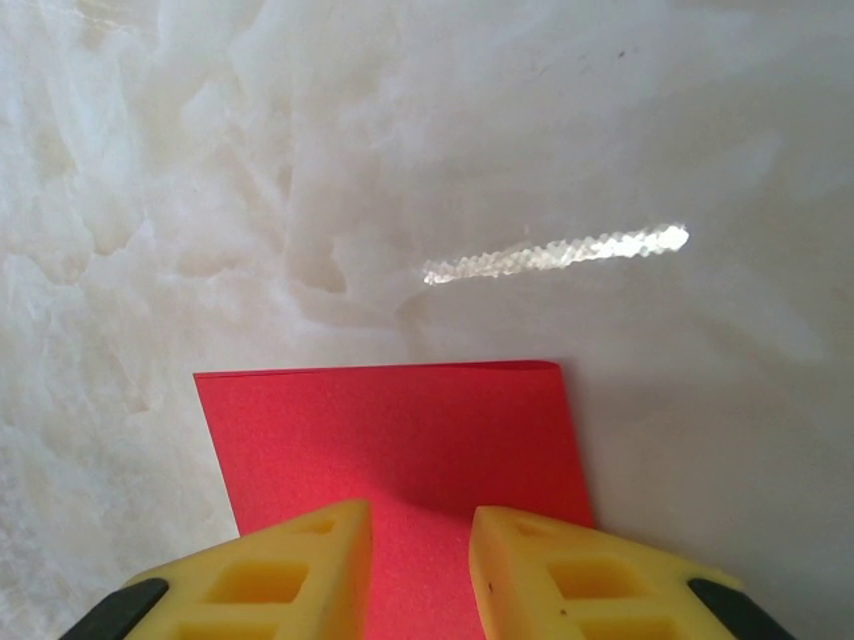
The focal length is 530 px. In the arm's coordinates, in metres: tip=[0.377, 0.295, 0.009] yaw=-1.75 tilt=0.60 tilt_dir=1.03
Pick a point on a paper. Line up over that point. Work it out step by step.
Paper: pixel (400, 427)
Where the gripper would land: (440, 514)
Error right in the picture ≈ -0.008 m
Error up in the picture ≈ 0.016 m
Picture right, in the arm's axes = (cos(yaw), sin(yaw)) = (cos(-1.75), sin(-1.75)) = (-0.178, -0.984)
Picture up, in the arm's axes = (-sin(yaw), cos(yaw)) = (0.984, -0.178)
Move = error right × picture right + error up × picture up = -0.008 × (-0.178, -0.984) + 0.016 × (0.984, -0.178) = (0.017, 0.005) m
New position = tip + move = (0.377, 0.295) + (0.017, 0.005) = (0.394, 0.300) m
Distance to move = √(0.017² + 0.005²) = 0.018 m
Lined up already (within 0.02 m)? 0.018 < 0.02, so yes
